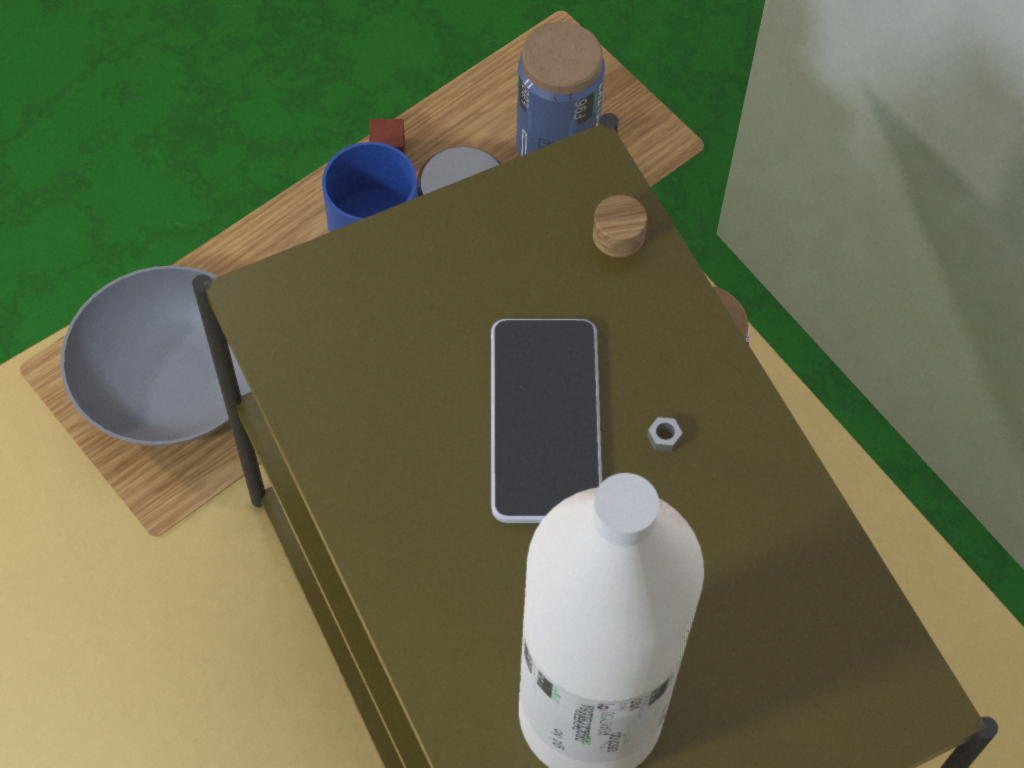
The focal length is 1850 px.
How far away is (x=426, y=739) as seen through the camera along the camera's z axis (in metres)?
1.113

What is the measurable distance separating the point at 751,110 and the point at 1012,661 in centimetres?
89.7

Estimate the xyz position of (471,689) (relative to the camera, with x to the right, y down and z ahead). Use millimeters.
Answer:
(-25, 187, 1128)

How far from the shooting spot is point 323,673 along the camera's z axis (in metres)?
1.510

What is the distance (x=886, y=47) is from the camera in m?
1.901

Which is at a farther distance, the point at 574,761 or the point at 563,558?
the point at 574,761

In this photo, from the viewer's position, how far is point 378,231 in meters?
1.280

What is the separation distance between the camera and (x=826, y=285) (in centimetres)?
229.6

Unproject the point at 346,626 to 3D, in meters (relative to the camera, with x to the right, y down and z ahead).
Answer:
(-0.119, 0.175, 1.329)

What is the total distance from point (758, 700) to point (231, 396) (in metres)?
0.486

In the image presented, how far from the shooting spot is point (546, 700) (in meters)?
1.006

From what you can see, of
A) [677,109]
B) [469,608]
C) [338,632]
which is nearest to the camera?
[469,608]

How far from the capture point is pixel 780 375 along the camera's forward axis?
1.644m

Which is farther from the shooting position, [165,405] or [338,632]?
[165,405]

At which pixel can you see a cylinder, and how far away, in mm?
(619, 226), 1255 mm

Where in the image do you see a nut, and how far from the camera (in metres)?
(668,426), 1.206 metres

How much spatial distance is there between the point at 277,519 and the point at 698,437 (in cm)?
47.8

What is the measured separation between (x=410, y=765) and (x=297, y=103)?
57.62 inches

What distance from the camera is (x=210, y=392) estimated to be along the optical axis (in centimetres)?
162.1
